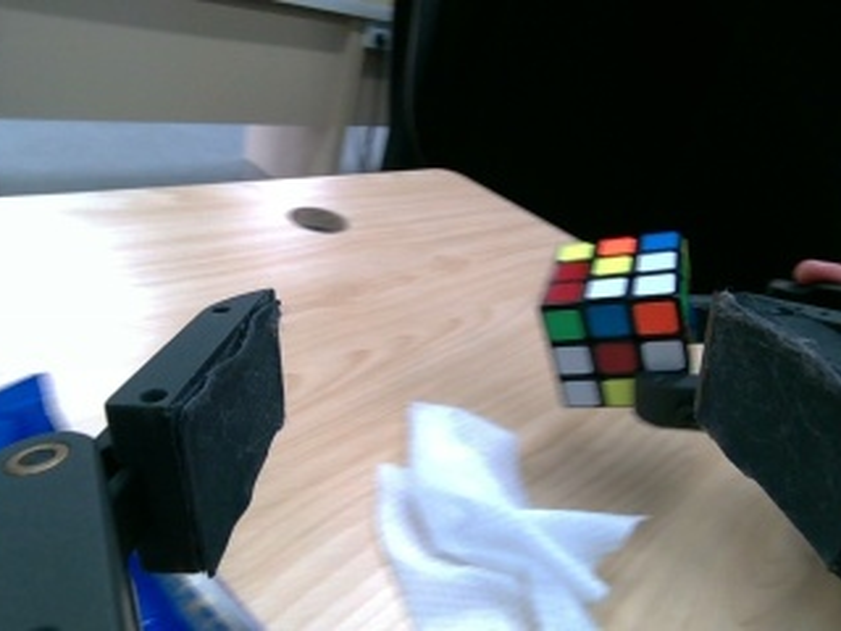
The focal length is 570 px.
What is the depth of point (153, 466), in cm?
6.7
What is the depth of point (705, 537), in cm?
28.3
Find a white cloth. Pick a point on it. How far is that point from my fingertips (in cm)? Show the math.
Where the fingertips would meet: at (483, 325), depth: about 11.2 cm
White cloth: at (482, 524), depth: about 25.3 cm
Ahead = object depth - fingertip depth = 25.3 - 11.2 = 14.1 cm
Right of the fingertips: about 1.2 cm
Down from the fingertips: about 9.1 cm
Straight-line distance = sqrt(ahead^2 + right^2 + down^2) = sqrt(14.1^2 + 1.2^2 + 9.1^2) = 16.8 cm
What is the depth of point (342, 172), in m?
2.079
